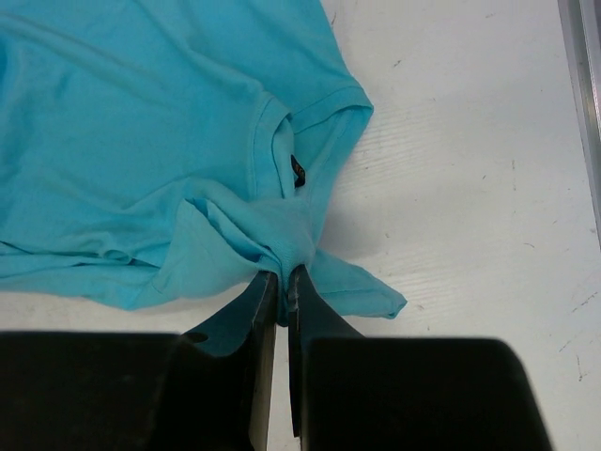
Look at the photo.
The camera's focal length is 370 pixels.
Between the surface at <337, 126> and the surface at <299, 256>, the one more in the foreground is the surface at <299, 256>.
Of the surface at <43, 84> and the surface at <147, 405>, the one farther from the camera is the surface at <43, 84>.
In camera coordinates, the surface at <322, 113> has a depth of 0.29 m.
